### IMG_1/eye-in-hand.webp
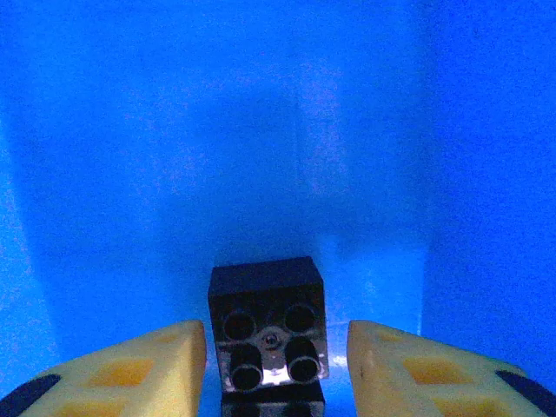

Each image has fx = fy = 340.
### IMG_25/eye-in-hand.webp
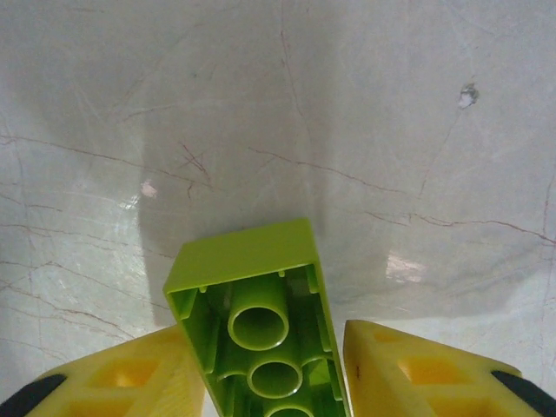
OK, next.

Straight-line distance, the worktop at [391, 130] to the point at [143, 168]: 2.3 in.
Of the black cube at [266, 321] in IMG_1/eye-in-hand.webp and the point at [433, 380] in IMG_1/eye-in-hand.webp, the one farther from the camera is the black cube at [266, 321] in IMG_1/eye-in-hand.webp.
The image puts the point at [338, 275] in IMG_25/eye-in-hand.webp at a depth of 3.7 in.
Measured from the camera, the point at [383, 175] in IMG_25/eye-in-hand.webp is 3.2 in away.
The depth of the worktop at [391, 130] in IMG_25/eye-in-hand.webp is 3.1 in.
